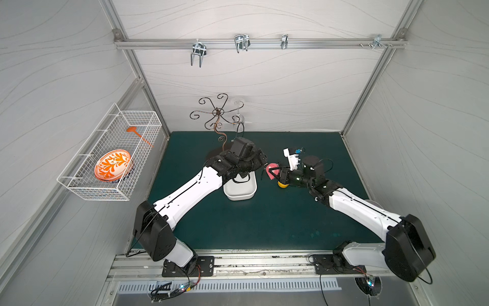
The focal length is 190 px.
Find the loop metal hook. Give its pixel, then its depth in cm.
(242, 41), 78.1 cm
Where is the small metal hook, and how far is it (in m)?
(284, 42), 0.800 m
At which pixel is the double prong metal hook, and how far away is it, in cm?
(199, 48), 79.3 cm
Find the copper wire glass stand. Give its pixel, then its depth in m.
(219, 113), 0.882 m
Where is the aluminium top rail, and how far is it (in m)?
(190, 43), 0.795 m
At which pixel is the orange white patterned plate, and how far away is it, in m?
(110, 164), 0.644 m
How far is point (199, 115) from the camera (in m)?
0.854
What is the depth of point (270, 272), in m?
0.736
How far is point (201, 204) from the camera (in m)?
0.508
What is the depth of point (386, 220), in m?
0.461
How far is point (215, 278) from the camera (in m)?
0.722
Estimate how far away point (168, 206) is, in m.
0.442
